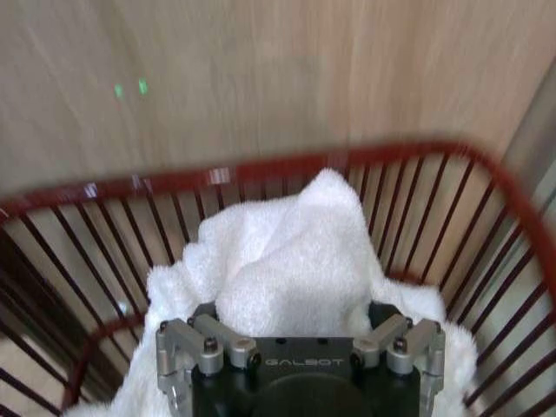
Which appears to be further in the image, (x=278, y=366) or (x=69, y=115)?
(x=69, y=115)

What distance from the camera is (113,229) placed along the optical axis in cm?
24.6

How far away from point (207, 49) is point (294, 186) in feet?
0.353

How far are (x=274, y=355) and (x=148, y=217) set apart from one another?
17.2cm

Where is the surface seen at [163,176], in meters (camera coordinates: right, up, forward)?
(-0.098, 0.023, 0.233)

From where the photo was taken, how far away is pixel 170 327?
0.467 feet

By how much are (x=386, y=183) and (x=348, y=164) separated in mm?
44

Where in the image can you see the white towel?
(291,260)

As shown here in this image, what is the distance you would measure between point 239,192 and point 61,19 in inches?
5.83

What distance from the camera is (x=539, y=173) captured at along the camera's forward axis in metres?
0.265

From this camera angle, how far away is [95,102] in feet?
0.684

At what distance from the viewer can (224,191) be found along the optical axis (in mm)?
242

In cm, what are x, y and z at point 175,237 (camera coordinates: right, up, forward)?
(-9.9, -1.7, 26.5)

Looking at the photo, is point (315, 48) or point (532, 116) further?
point (532, 116)

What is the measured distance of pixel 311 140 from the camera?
247 mm

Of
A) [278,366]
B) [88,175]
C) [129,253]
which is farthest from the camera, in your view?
[129,253]

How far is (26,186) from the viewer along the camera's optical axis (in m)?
0.237

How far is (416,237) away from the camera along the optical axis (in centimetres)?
29.2
